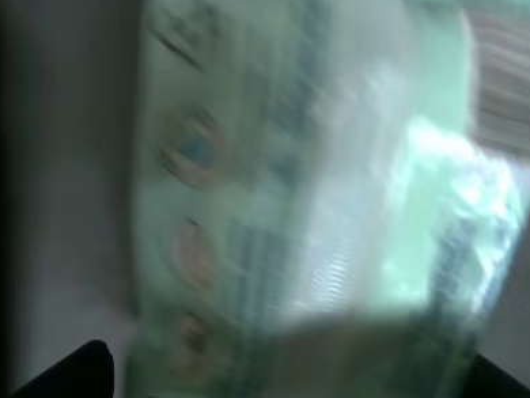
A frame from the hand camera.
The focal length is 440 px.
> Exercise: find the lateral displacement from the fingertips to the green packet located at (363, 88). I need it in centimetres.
Estimate: 1.5 centimetres right.
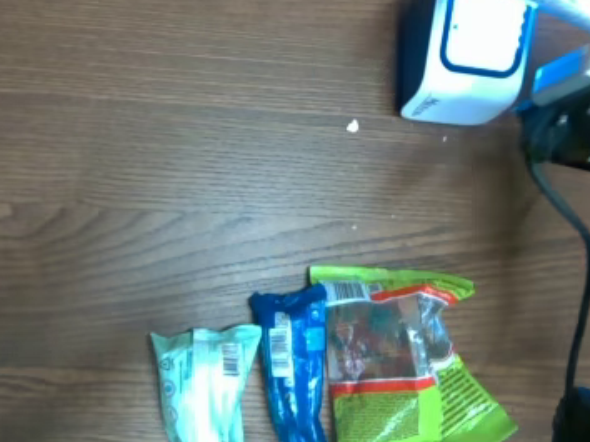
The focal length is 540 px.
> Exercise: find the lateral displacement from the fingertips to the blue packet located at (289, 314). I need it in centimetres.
Estimate: 2.2 centimetres right.
